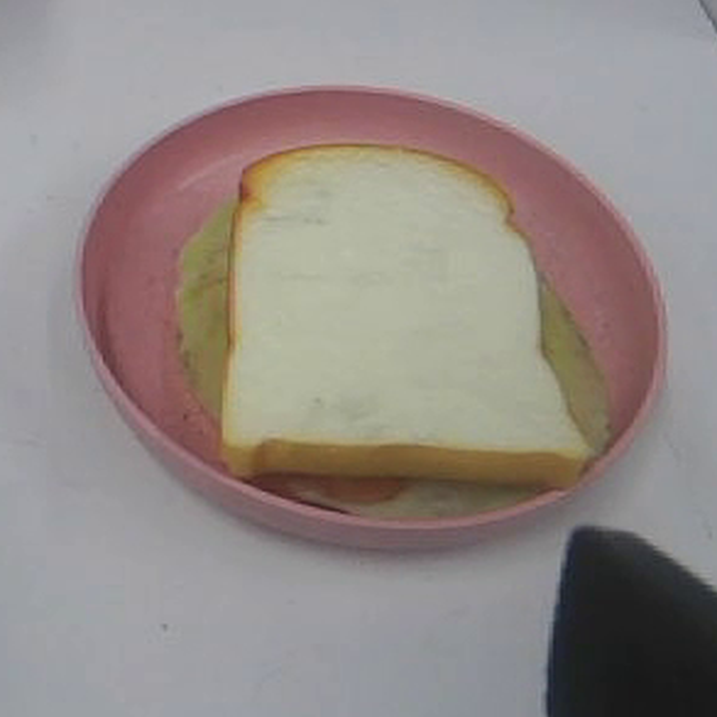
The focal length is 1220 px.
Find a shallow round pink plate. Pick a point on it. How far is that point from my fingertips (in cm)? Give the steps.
Where the fingertips would meet: at (205, 621), depth ≈ 12.0 cm
Shallow round pink plate: at (590, 258), depth ≈ 46.6 cm
Forward = object depth - fingertip depth = 46.6 - 12.0 = 34.6 cm
Right of the fingertips ≈ 14.7 cm
Down from the fingertips ≈ -4.8 cm
Distance = √(forward² + right² + down²) = √(34.6² + 14.7² + (-4.8)²) = 37.9 cm
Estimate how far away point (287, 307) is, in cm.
39.9
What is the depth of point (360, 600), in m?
0.39
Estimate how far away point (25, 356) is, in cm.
44.8
